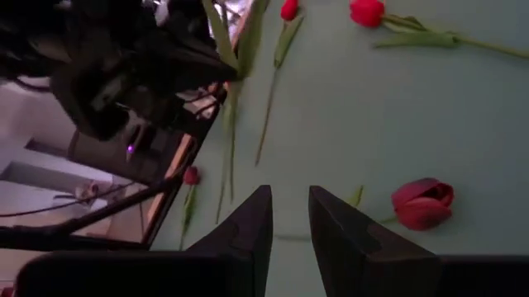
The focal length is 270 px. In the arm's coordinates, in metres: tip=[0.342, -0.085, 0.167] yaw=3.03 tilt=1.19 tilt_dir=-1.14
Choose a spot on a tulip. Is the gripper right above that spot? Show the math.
Tulip: at (423, 198)
Where the gripper would land: (465, 250)
Error right in the image: about -0.004 m
Error up in the image: about 0.035 m
Image right, in the arm's axes = (cos(yaw), sin(yaw)) = (cos(3.03), sin(3.03)) = (-0.994, 0.111)
Image up, in the arm's axes = (-sin(yaw), cos(yaw)) = (-0.111, -0.994)
Move = error right * image right + error up * image up = -0.004 * (-0.994, 0.111) + 0.035 * (-0.111, -0.994) = (0.000, -0.035) m
Goal = tip + move = (0.342, -0.085) + (0.000, -0.035) = (0.342, -0.120) m
Distance to move = sqrt(0.000^2 + (-0.035)^2) = 0.035 m
Lined up (within 0.02 m)? 0.035 >= 0.02, so no
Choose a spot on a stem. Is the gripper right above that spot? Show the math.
Stem: at (273, 87)
Where the gripper would land: (465, 250)
Error right in the image: about -0.199 m
Error up in the image: about 0.315 m
Image right, in the arm's axes = (cos(yaw), sin(yaw)) = (cos(3.03), sin(3.03)) = (-0.994, 0.111)
Image up, in the arm's axes = (-sin(yaw), cos(yaw)) = (-0.111, -0.994)
Move = error right * image right + error up * image up = -0.199 * (-0.994, 0.111) + 0.315 * (-0.111, -0.994) = (0.163, -0.335) m
Goal = tip + move = (0.342, -0.085) + (0.163, -0.335) = (0.505, -0.420) m
Distance to move = sqrt(0.163^2 + (-0.335)^2) = 0.373 m
Lined up (within 0.02 m)? 0.373 >= 0.02, so no
